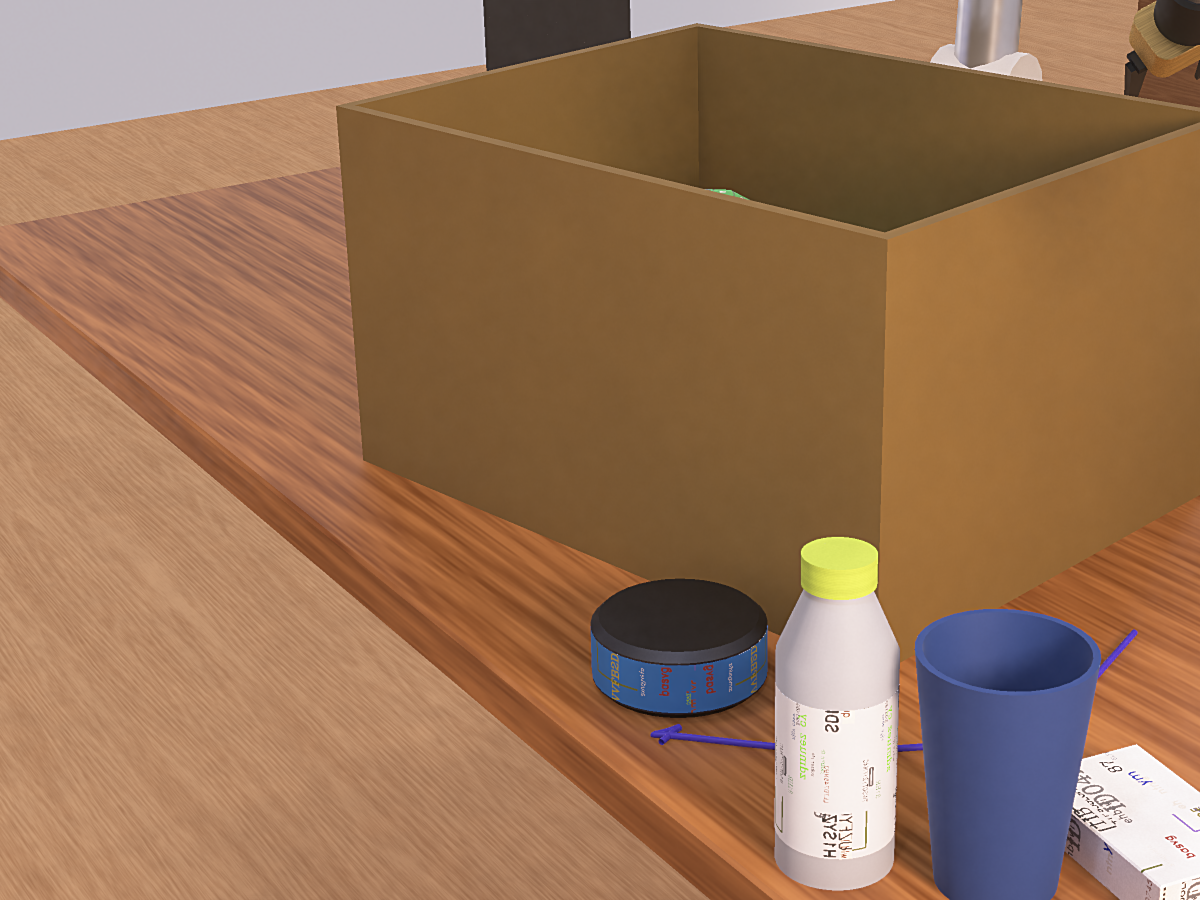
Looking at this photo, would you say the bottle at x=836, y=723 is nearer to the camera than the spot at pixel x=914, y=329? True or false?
True.
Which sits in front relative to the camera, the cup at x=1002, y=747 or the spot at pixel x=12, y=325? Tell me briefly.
That would be the cup at x=1002, y=747.
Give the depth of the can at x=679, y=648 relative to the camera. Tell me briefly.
The camera is 97.8 centimetres from the can at x=679, y=648.
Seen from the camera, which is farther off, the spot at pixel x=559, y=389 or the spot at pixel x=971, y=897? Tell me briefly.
The more distant is the spot at pixel x=559, y=389.
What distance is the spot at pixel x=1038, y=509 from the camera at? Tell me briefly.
About 108.6 centimetres from the camera.
